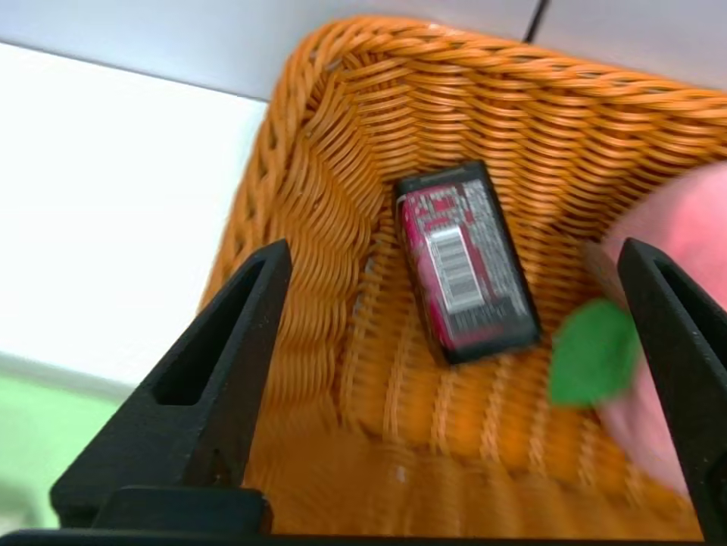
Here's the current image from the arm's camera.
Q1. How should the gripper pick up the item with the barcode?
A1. Grip it gently across its narrower width, by its long sides, and lift it straight up.

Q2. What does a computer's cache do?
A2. It keeps frequently used data close at hand so it can be accessed faster.

Q3. Estimate the camera's range to the pack at (463, 261). Report lengths in cm. Answer in JSON.
A3. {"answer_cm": 20.1}

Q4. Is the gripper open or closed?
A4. Open

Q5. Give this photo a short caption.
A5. Gripper reaching into a wicker basket

